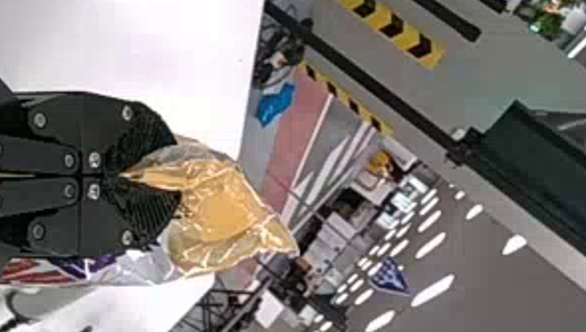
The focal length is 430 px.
quick check: the surface at (x=535, y=187) or the surface at (x=350, y=197) closer to cam? the surface at (x=535, y=187)
The surface at (x=386, y=217) closer than the surface at (x=267, y=86)? Answer yes or no. no
Who's closer to the camera, the surface at (x=275, y=126) or the surface at (x=511, y=195)? the surface at (x=511, y=195)
